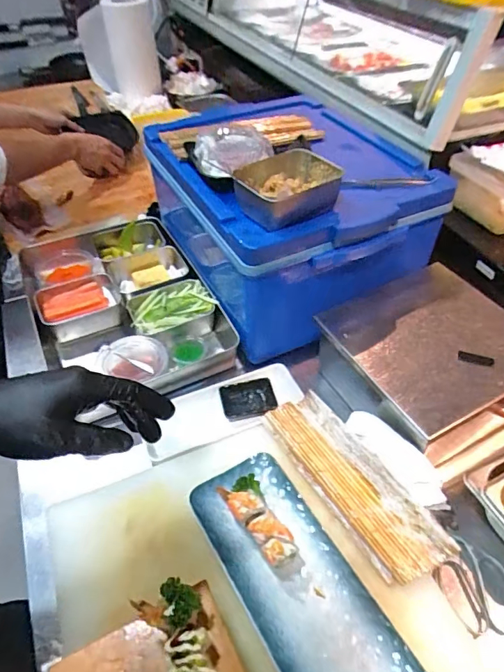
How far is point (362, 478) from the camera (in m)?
0.587
